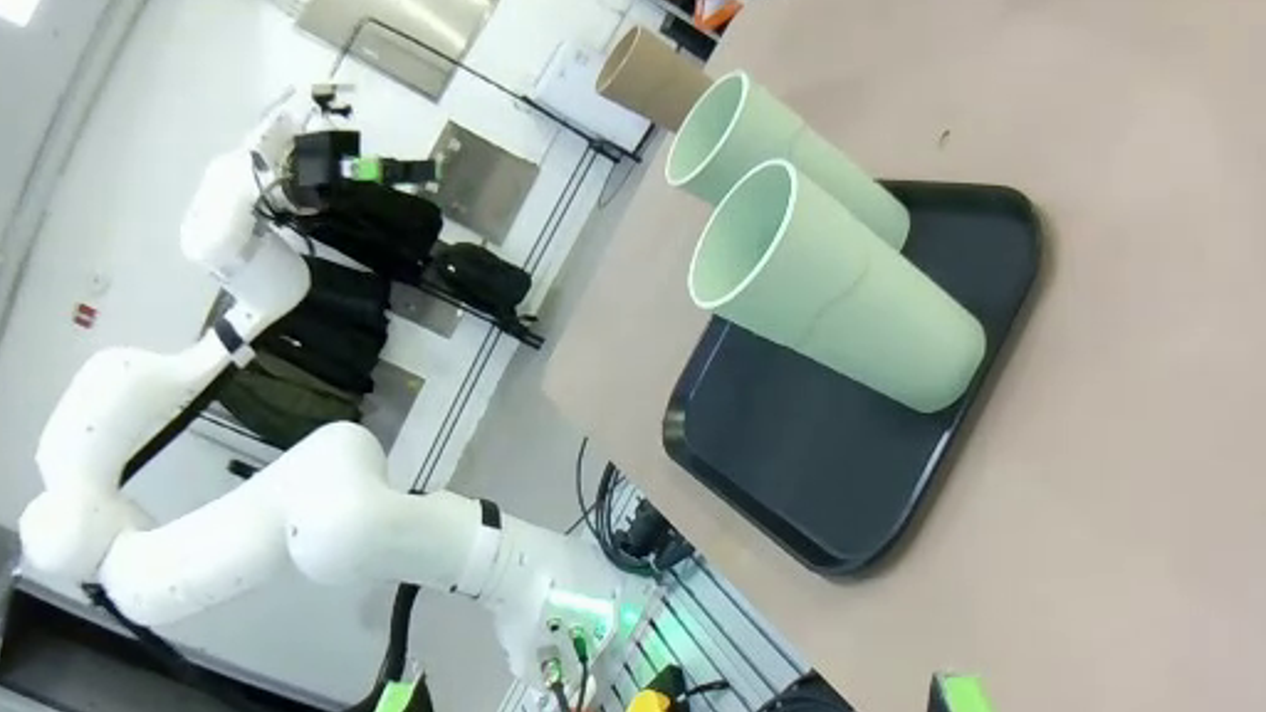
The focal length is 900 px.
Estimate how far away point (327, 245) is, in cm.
384.3
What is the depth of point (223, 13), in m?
3.497
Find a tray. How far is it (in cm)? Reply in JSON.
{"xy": [854, 423], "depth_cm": 57.5}
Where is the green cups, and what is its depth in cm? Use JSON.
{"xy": [817, 283], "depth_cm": 42.8}
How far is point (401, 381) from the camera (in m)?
4.284
